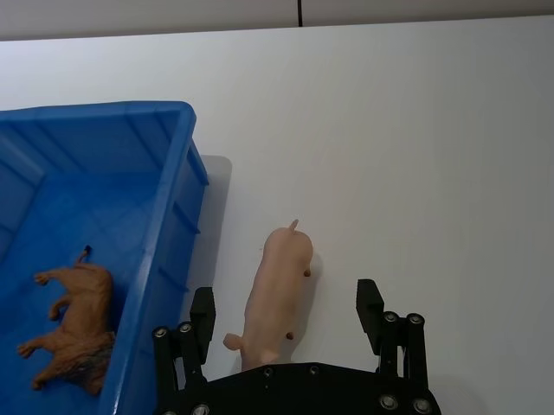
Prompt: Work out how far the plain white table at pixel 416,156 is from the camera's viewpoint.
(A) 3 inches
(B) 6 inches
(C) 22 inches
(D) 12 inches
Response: (D) 12 inches

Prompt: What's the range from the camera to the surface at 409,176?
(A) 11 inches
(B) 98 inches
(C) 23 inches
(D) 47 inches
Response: (A) 11 inches

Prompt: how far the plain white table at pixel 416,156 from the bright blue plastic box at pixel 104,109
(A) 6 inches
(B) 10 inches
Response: (B) 10 inches

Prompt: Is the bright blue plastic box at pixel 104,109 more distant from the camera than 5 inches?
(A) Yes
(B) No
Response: (A) Yes

